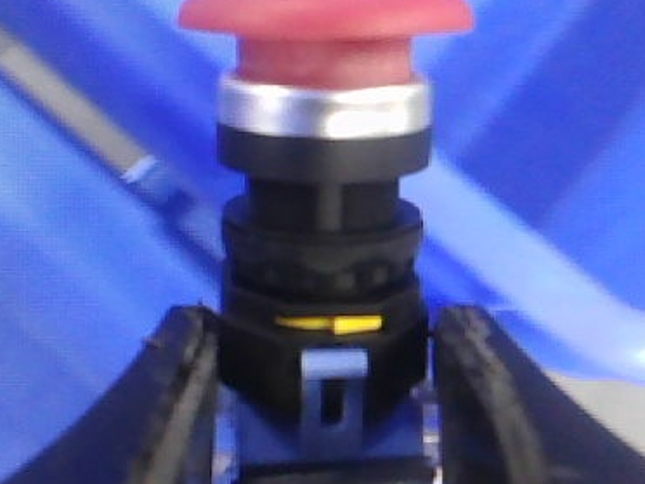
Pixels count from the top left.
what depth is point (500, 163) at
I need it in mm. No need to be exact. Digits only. 379
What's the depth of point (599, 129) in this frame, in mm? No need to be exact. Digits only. 392
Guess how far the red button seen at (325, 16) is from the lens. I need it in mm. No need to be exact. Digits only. 98
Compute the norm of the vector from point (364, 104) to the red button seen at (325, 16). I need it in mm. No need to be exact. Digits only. 12
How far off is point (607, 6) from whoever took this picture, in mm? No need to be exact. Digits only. 415
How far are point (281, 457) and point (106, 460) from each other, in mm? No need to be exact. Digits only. 39
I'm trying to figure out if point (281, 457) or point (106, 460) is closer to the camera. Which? point (106, 460)
